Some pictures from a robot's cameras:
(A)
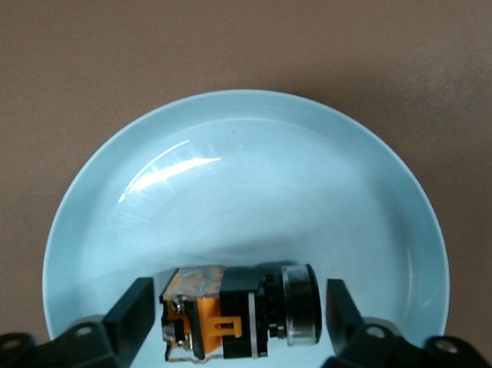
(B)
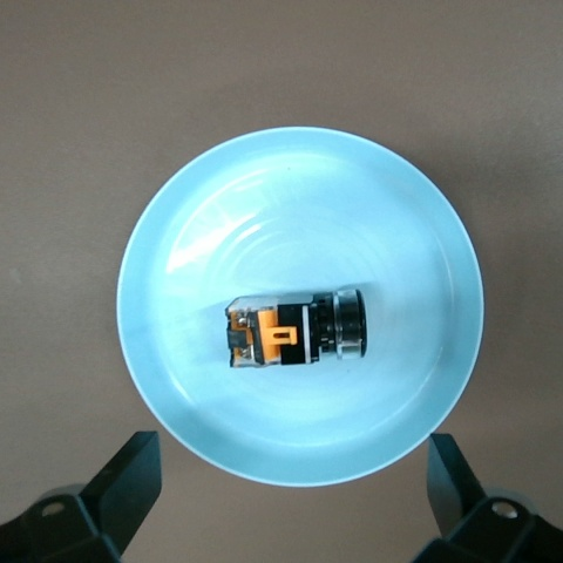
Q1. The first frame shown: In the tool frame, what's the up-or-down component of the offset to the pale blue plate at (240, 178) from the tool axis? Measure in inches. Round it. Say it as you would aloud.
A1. Two inches up.

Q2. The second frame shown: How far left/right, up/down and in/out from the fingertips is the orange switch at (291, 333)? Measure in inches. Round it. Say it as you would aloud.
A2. Zero inches to the left, one inch up and two inches forward.

